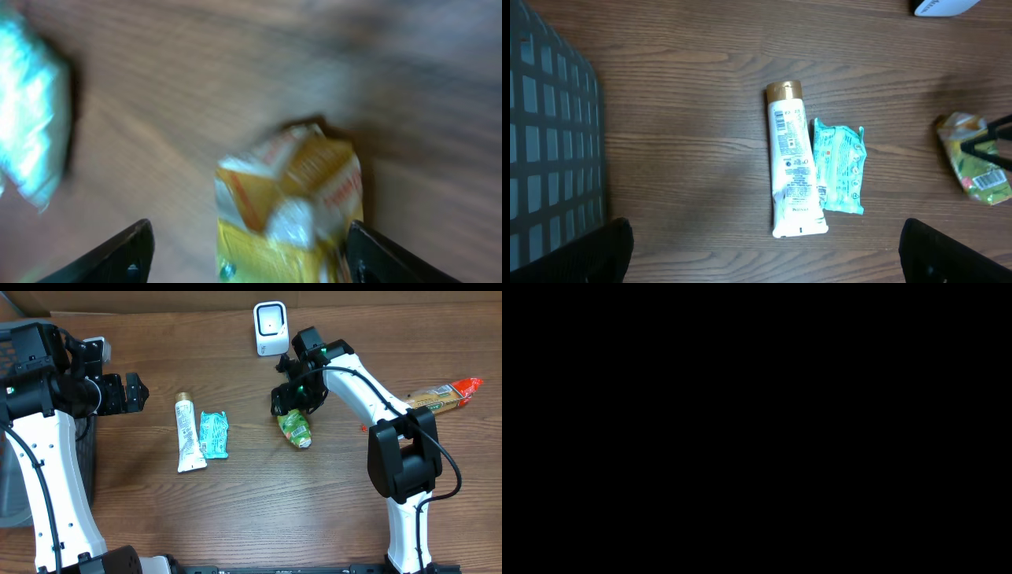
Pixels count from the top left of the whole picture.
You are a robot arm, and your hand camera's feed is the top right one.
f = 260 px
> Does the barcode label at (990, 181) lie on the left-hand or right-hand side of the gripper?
right
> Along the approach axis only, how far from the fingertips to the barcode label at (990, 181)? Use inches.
9.0
